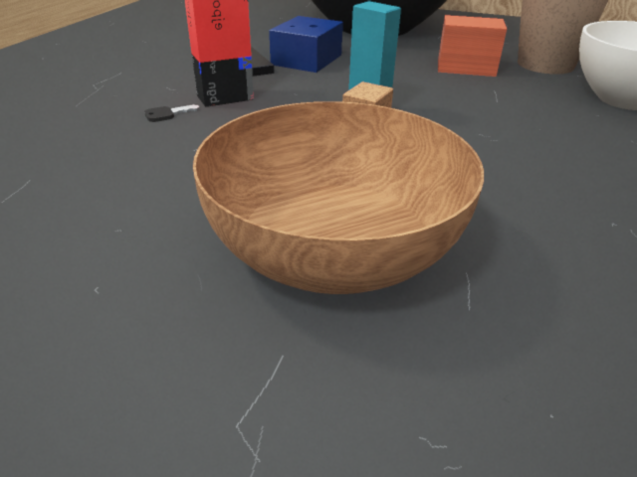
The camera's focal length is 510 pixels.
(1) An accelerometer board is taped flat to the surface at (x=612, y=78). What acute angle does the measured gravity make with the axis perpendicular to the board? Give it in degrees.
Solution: 65°
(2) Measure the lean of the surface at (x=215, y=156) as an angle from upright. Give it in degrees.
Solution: 7°
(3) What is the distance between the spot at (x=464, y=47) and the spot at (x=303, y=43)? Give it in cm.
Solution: 15.5 centimetres
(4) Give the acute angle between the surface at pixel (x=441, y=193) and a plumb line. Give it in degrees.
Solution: 29°
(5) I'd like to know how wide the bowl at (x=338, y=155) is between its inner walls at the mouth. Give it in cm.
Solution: 13.4 centimetres
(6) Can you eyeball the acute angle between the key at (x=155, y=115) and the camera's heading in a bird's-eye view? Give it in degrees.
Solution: 61°
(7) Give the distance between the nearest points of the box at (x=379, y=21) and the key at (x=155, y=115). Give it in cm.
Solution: 12.2 centimetres
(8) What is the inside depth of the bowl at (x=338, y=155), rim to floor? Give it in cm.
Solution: 4.5 centimetres
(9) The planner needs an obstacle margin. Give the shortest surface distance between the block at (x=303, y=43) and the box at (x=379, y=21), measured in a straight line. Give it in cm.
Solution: 9.0 centimetres
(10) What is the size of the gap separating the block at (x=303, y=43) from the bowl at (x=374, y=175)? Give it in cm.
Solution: 21.0 centimetres
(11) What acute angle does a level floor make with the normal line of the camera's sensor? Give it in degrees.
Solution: 36°
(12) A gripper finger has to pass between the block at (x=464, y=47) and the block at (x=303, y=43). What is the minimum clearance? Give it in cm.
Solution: 10.2 centimetres
